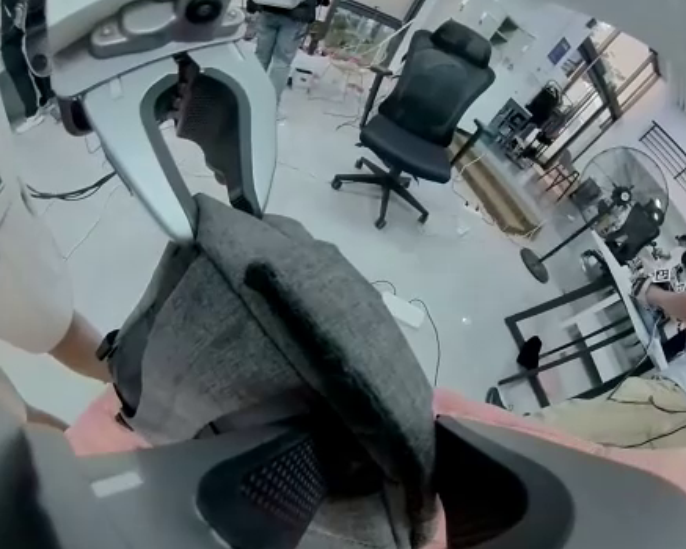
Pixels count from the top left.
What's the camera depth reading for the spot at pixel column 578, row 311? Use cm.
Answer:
171 cm
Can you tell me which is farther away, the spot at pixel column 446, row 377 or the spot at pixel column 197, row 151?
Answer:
the spot at pixel column 197, row 151
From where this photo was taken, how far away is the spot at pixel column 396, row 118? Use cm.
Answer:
129 cm
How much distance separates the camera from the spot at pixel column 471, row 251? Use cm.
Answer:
159 cm
